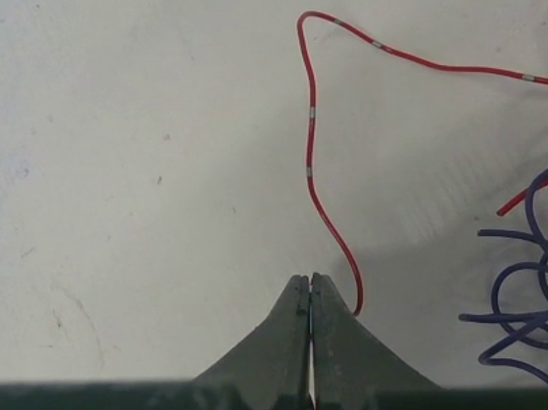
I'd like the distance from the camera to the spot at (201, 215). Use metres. 0.200 m
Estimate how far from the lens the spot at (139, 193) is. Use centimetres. 21.5 cm
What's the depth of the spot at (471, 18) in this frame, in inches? 5.9 in
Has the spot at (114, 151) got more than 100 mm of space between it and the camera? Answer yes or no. yes
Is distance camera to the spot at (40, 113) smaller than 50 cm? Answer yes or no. yes
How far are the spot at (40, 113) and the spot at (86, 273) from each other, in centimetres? 7.4 cm
